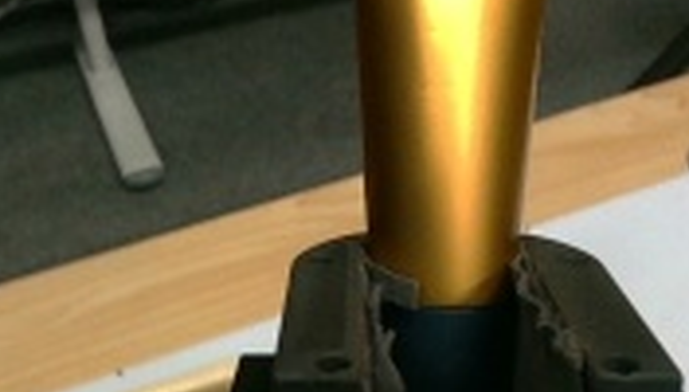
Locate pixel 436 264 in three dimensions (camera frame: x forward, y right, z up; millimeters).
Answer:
(88, 10, -7)

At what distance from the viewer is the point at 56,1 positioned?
6.436 feet

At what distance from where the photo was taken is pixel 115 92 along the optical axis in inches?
62.92

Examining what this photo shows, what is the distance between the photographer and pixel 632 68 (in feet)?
5.554

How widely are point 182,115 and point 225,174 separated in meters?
0.204

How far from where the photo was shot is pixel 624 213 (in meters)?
0.416

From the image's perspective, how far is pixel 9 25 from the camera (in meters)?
1.884

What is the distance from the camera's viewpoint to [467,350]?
90 millimetres

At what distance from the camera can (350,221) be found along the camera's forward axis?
44.8cm

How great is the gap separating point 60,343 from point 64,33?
159.9 cm

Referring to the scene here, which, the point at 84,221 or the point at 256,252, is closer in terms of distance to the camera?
the point at 256,252

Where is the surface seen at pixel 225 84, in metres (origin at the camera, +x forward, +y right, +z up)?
(1.691, -0.231, 0.213)

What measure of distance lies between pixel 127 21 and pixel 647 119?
5.096ft

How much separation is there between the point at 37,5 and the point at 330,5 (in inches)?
25.75

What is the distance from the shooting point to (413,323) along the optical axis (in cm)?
9.1

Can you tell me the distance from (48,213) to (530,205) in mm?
1122

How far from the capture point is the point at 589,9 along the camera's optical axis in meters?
1.868

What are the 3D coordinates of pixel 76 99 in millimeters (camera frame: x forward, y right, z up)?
(1661, -512, 180)

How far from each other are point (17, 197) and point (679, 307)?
1.279m
